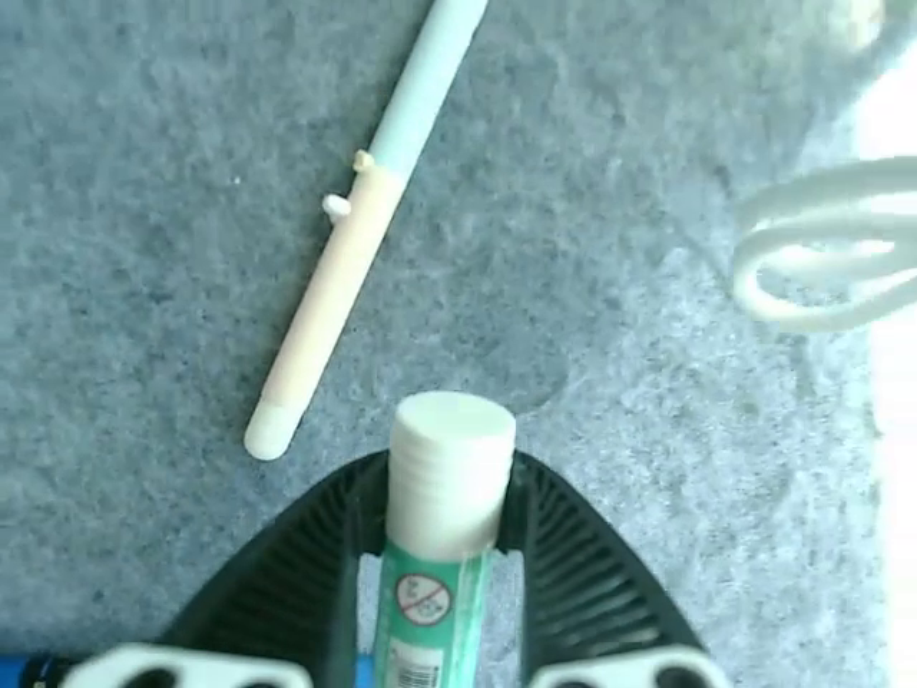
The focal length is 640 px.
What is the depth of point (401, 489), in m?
0.113
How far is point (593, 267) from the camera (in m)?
0.180
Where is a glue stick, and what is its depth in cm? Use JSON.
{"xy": [452, 430], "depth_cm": 11.0}
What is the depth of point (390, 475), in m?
0.116
